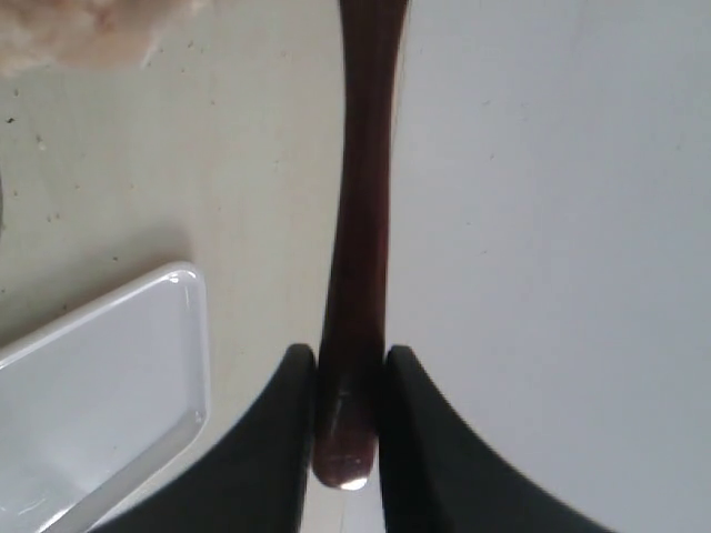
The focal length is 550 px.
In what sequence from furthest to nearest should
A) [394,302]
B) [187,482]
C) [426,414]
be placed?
[394,302] → [426,414] → [187,482]

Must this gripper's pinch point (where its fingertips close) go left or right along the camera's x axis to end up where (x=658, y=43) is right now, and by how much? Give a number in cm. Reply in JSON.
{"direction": "right", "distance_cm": 21.5}

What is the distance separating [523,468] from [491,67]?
1.485 feet

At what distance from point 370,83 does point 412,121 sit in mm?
439

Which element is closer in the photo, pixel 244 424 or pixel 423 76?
pixel 244 424

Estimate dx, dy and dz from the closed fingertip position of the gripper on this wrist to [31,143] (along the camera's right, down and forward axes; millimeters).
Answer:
(-154, -80, 146)

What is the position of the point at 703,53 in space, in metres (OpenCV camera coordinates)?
(0.238, -0.128, 0.375)

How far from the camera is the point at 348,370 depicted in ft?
0.354

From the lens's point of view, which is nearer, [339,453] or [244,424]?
[244,424]

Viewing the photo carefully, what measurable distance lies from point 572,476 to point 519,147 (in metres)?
0.369

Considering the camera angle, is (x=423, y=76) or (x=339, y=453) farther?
(x=423, y=76)

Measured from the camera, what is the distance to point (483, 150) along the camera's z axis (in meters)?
0.499

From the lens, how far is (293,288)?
0.524 m

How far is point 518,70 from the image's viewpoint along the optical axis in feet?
1.473

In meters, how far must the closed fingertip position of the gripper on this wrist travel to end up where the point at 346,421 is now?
0.012

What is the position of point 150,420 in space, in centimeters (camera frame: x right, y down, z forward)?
(-15.6, 13.7, 42.7)

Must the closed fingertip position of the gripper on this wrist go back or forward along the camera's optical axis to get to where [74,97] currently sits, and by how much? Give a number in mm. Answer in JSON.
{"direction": "forward", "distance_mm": 154}

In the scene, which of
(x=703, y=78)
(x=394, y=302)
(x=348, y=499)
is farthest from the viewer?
(x=348, y=499)

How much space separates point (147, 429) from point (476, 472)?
412 mm

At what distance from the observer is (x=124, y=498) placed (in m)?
0.427

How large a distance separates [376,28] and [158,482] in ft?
1.554

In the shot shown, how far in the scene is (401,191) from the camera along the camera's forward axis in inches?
22.89

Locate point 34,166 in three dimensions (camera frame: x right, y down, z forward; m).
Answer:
(-0.157, -0.038, 0.272)

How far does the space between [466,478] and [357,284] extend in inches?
1.77

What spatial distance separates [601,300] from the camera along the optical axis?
49.0cm

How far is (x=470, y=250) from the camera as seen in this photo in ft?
1.819

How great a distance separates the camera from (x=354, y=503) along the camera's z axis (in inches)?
37.20
